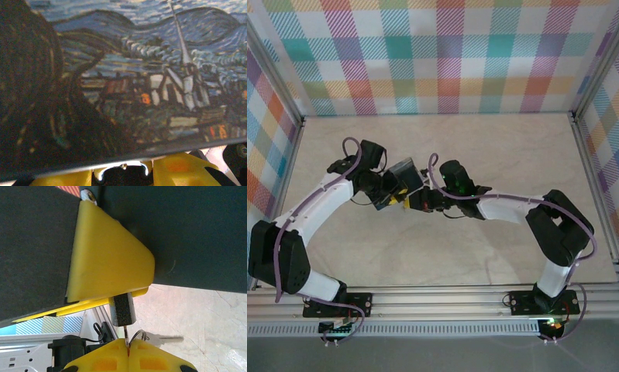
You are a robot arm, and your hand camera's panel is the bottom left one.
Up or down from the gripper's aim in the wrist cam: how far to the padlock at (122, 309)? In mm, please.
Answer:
up 29
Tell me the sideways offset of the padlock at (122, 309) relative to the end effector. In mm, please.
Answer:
left 3
